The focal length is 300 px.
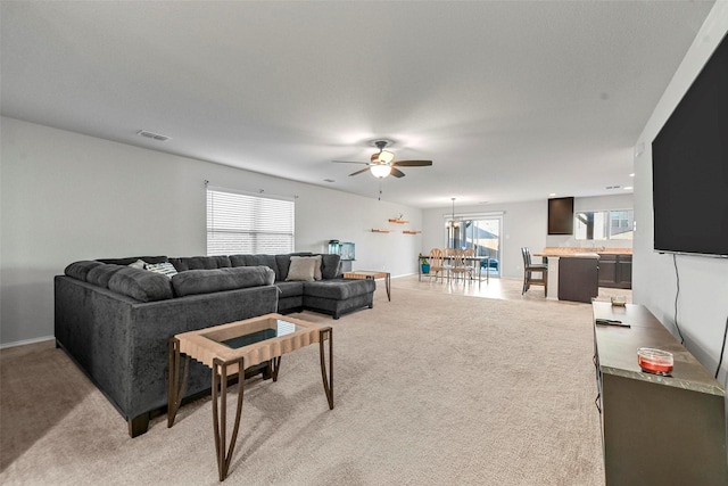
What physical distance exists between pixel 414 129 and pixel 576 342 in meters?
2.97

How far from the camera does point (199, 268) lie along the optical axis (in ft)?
13.6

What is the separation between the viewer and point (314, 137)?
143 inches

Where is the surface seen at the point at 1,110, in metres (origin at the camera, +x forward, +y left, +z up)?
(2.97, 3.56, 1.30)

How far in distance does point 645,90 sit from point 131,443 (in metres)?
4.35

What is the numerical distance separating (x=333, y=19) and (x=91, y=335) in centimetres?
266

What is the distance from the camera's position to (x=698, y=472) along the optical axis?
1.08m

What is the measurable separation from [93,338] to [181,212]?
2788mm

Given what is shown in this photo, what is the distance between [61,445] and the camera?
1.61 meters

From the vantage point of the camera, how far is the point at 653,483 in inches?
44.1

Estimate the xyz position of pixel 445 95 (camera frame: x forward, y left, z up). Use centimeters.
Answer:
(259, -70, 127)

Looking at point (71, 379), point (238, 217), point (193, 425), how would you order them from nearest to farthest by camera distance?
point (193, 425)
point (71, 379)
point (238, 217)

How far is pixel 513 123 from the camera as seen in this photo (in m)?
3.20

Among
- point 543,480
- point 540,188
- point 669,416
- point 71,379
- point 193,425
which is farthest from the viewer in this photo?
point 540,188

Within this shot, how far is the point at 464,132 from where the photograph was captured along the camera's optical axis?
346 cm

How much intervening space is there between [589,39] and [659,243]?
140 cm

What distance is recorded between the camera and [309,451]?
5.16 ft

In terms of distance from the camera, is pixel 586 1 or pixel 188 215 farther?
pixel 188 215

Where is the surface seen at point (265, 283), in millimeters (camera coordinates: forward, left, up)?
(2459, 800, -333)

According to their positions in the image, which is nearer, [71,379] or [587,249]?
[71,379]

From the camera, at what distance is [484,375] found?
8.29ft

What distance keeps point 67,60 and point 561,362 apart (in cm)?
465

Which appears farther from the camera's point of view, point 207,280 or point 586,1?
point 207,280
